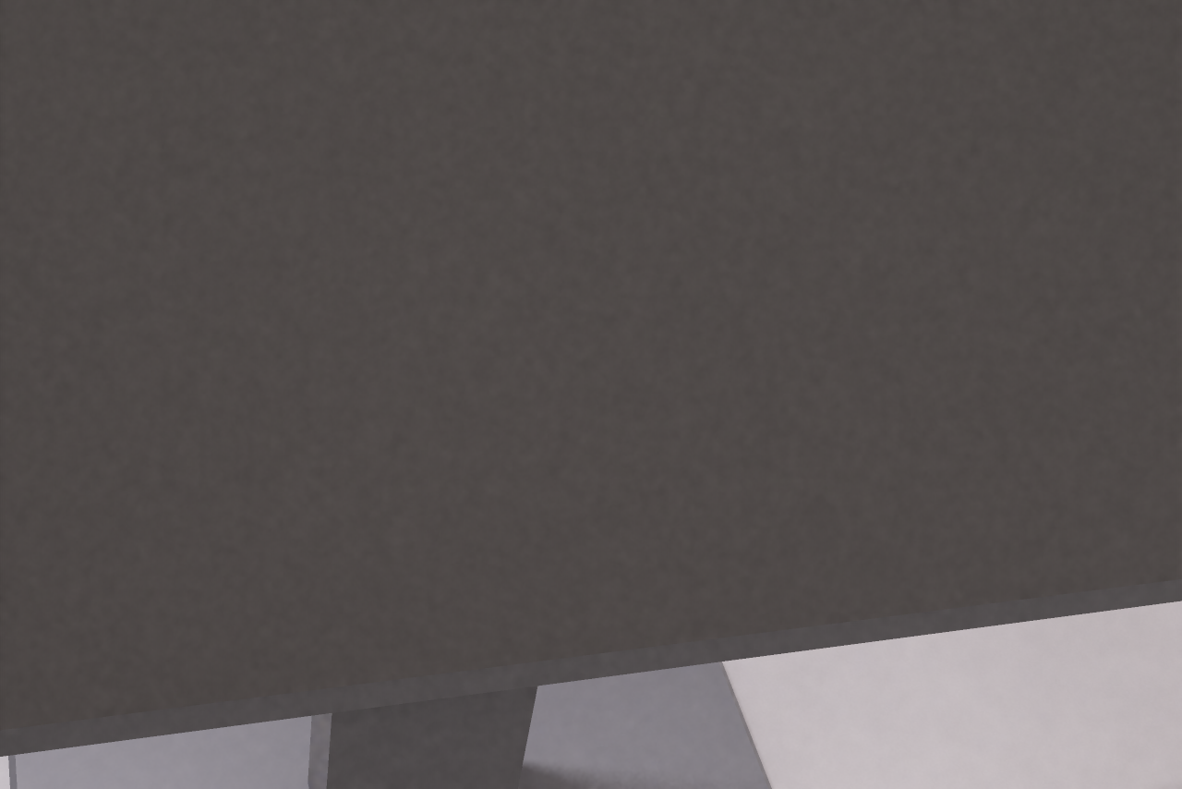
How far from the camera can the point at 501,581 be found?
17.23 inches

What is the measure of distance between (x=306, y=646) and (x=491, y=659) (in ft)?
0.160

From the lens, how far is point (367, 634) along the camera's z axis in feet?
1.438

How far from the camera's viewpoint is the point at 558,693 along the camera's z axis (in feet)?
1.874

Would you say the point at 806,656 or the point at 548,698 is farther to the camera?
the point at 806,656

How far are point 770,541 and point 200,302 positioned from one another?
6.52 inches

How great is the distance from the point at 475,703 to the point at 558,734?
0.079 metres

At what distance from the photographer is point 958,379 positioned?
43.0 centimetres

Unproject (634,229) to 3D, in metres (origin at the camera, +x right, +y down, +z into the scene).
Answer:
(0.009, -0.033, 0.370)

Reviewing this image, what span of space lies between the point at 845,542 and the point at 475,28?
19.0 cm

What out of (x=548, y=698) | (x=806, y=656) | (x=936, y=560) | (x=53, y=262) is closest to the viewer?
(x=53, y=262)

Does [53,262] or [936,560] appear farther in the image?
[936,560]

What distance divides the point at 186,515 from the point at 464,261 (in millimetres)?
86

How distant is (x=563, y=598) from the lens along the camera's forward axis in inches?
17.66

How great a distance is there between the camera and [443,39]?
327 mm

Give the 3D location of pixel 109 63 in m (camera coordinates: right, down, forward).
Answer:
(-0.082, -0.056, 0.312)

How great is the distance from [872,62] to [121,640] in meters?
0.210

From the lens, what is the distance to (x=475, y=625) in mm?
447

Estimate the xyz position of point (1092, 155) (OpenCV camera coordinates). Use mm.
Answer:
(107, -51, 390)

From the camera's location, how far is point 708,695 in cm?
57.9

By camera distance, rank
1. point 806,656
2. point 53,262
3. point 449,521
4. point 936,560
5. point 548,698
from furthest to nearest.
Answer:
1. point 806,656
2. point 548,698
3. point 936,560
4. point 449,521
5. point 53,262

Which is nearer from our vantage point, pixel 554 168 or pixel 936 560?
pixel 554 168

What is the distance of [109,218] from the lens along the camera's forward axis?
335 millimetres
